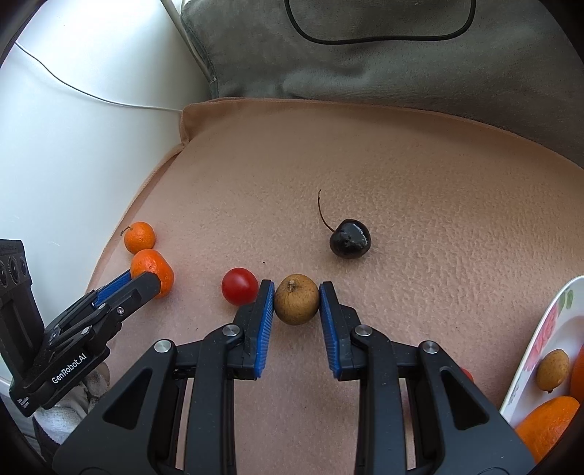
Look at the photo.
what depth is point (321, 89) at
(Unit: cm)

21 cm.

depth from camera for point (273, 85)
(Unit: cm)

25 cm.

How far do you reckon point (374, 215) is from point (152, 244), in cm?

22 cm.

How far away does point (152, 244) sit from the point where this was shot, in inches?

8 in.

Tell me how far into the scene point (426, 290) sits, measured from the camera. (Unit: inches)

4 in.

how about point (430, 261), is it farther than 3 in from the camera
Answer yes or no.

Yes.

